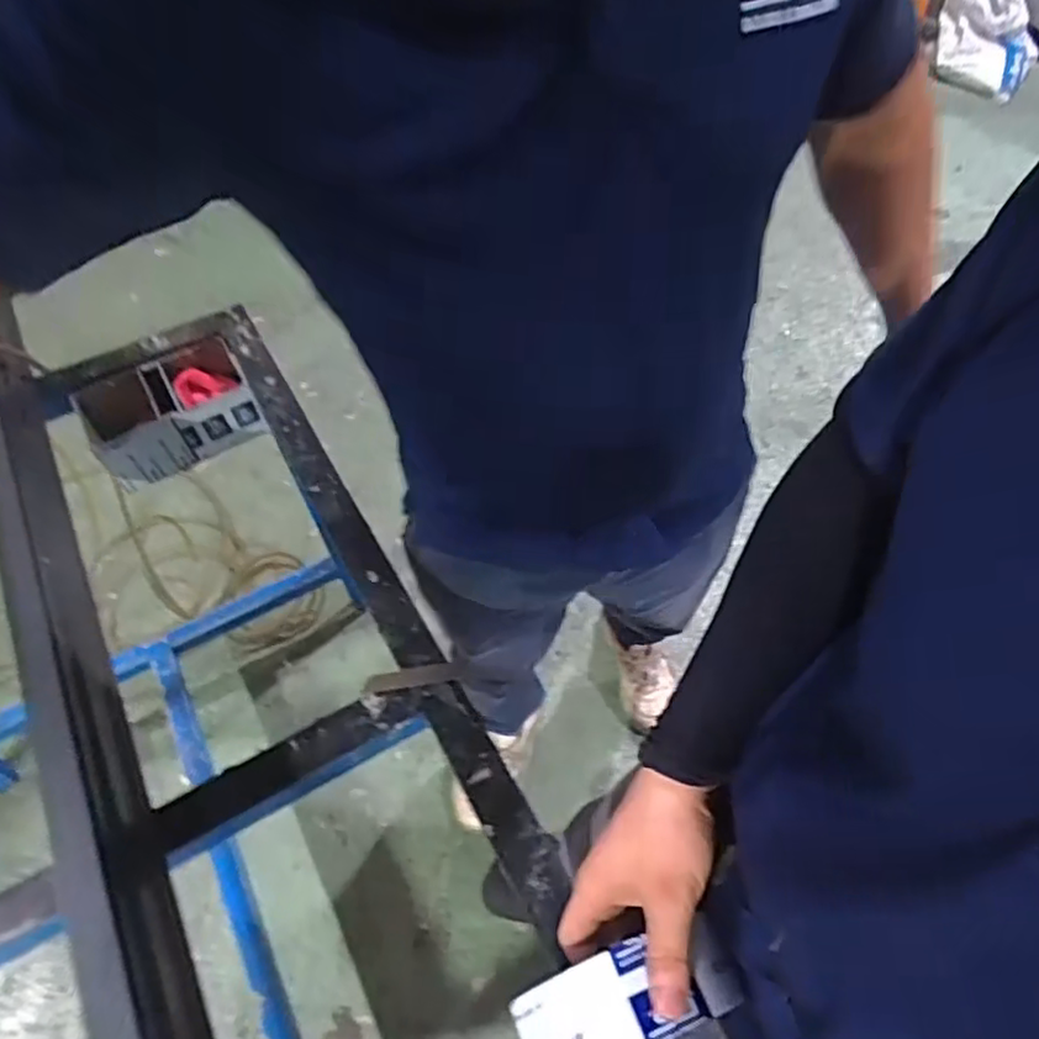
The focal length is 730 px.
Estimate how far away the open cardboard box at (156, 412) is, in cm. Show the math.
Opposite edges: (91, 447), (246, 381)
Real span ≈ 22.7 cm
Span in pixels = √((246 - 91)² + (447 - 381)²) = 168 px
Depth = focal length × real span / span in pixels = 730 × 22.7 / 168 = 98.6 cm
